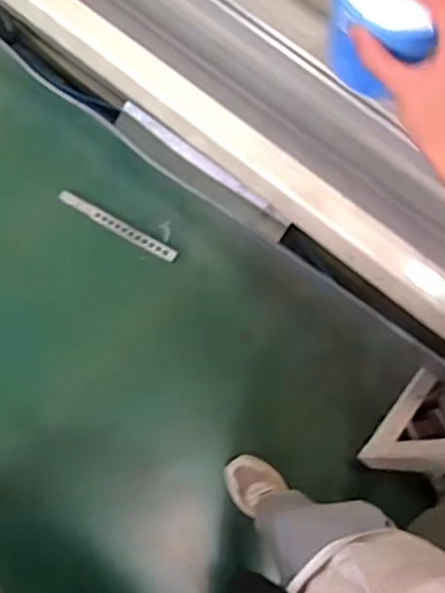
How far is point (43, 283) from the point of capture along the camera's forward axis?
176.8cm

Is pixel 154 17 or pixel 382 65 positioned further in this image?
pixel 154 17

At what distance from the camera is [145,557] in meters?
1.73

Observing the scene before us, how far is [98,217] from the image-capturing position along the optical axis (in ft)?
5.55

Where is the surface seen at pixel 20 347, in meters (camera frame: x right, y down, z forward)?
(-0.598, 0.147, 1.745)

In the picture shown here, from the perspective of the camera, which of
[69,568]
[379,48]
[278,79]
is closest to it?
[379,48]

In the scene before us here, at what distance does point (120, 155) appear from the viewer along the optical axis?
65.87 inches

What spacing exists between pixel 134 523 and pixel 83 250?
80.9cm

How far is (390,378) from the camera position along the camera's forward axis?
1.61 m

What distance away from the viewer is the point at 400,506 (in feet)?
5.18

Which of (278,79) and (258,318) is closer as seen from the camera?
(278,79)

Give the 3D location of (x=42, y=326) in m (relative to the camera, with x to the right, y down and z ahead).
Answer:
(-0.540, 0.089, 1.767)

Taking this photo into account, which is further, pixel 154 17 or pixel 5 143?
pixel 5 143

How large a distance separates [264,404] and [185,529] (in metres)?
0.42

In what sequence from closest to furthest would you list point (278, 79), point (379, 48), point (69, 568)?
1. point (379, 48)
2. point (278, 79)
3. point (69, 568)

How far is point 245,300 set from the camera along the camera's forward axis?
5.766 ft

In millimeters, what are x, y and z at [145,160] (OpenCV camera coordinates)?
(-221, -387, 1636)

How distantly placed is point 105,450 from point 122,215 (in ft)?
2.28

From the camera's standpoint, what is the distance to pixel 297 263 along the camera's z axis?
5.087 feet

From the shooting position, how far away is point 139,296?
5.871ft

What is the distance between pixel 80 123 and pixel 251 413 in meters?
1.00

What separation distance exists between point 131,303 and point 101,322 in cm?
10.6

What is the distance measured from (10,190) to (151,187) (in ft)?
1.43
